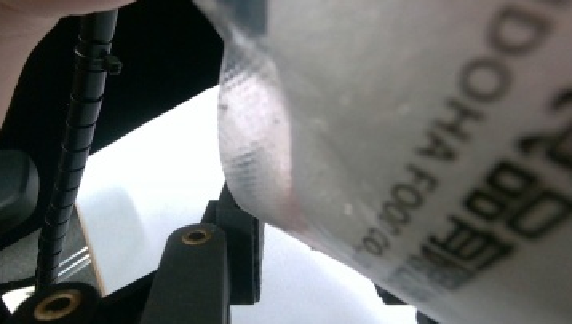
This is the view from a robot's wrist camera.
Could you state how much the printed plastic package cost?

The price of the package cannot be determined from this photo.

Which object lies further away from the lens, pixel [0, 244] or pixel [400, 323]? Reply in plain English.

From the camera's viewpoint, the farther of pixel [0, 244] and pixel [400, 323] is pixel [0, 244].

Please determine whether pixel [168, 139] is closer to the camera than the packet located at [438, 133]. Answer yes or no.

No

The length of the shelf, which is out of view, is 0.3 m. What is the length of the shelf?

It is 0.3 m.

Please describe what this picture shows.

The picture shows a close, blurry view of a translucent package with dark printed lettering, next to black mechanical parts and a spiral-wrapped cable, with a white surface behind them.

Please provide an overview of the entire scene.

A translucent package printed with dark Latin letters and East Asian characters fills much of the right side of the view. Black mechanical parts with brass-coloured fittings are at the bottom, and a black spiral-wrapped cable runs down the left side. Behind them are a bright white surface and a dark area, and part of what appears to be a hand is visible in the upper left corner.

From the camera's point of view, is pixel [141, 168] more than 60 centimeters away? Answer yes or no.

No

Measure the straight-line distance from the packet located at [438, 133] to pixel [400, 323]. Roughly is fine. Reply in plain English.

The segment joining the packet located at [438, 133] and pixel [400, 323] has a length of 19 centimeters.

